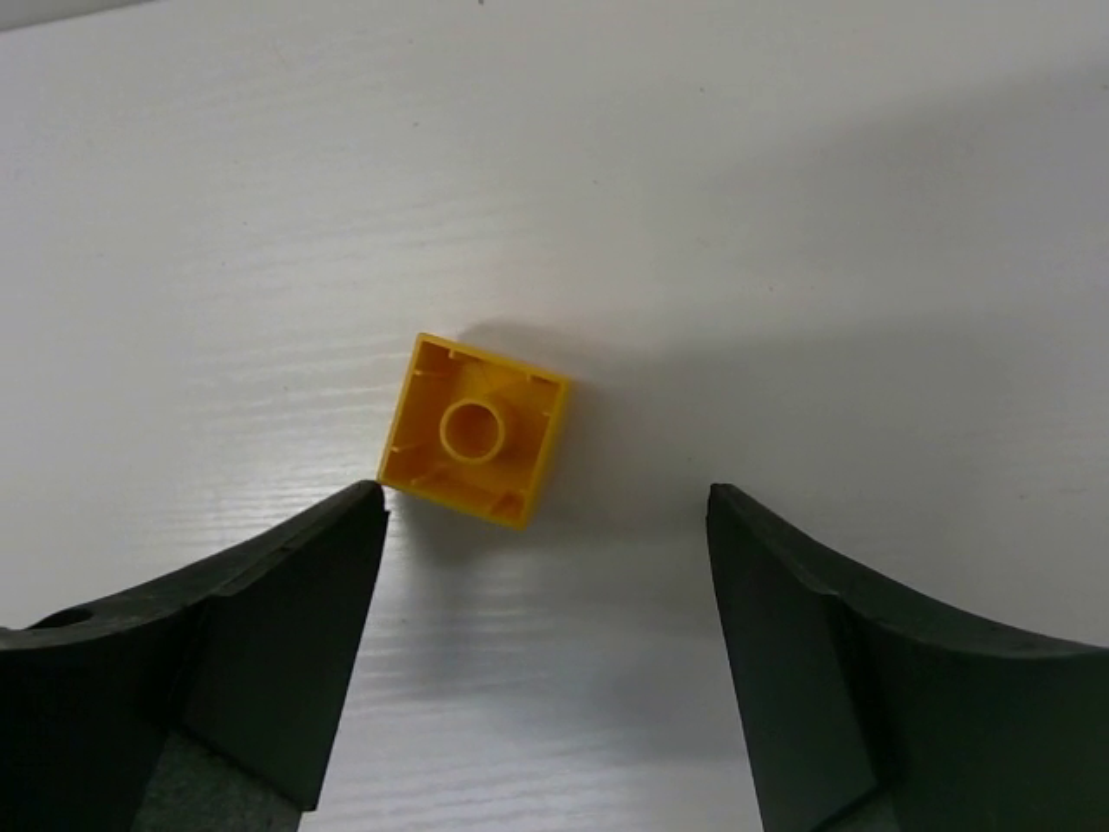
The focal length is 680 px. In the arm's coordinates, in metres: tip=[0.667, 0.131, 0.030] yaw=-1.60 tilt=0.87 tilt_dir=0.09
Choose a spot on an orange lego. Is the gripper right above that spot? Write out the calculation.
Orange lego: at (479, 415)
Where the gripper would land: (543, 498)
Error right in the image ≈ -0.012 m
Error up in the image ≈ 0.019 m
Image right, in the arm's axes = (cos(yaw), sin(yaw)) = (cos(-1.60), sin(-1.60)) = (-0.029, -1.000)
Image up, in the arm's axes = (-sin(yaw), cos(yaw)) = (1.000, -0.029)
Move = error right × image right + error up × image up = -0.012 × (-0.029, -1.000) + 0.019 × (1.000, -0.029) = (0.019, 0.011) m
New position = tip + move = (0.667, 0.131) + (0.019, 0.011) = (0.686, 0.142) m
Distance to move = √(0.019² + 0.011²) = 0.022 m
Lined up (within 0.02 m)? 0.022 ≥ 0.02, so no
